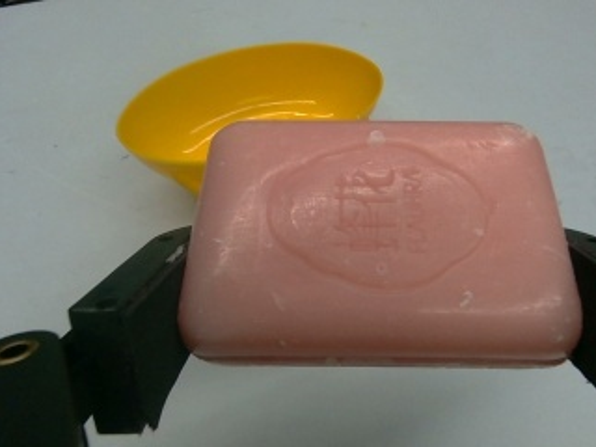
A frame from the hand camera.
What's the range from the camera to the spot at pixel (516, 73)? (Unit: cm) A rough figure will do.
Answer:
The spot at pixel (516, 73) appears at a camera distance of 29 cm.
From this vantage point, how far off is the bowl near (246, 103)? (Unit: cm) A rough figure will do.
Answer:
The distance from the camera to the bowl near (246, 103) is 23 cm.
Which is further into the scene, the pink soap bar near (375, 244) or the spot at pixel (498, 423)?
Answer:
In terms of distance to the camera, between the pink soap bar near (375, 244) and the spot at pixel (498, 423) the larger belongs to the spot at pixel (498, 423).
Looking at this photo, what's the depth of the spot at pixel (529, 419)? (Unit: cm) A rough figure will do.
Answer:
From the lens, the spot at pixel (529, 419) is about 16 cm away.
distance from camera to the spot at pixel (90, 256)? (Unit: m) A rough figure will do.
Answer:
Relative to the camera, the spot at pixel (90, 256) sits at a depth of 0.21 m.
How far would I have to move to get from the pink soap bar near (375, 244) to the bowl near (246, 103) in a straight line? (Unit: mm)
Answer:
The bowl near (246, 103) lies at a distance from the pink soap bar near (375, 244) of about 180 mm.
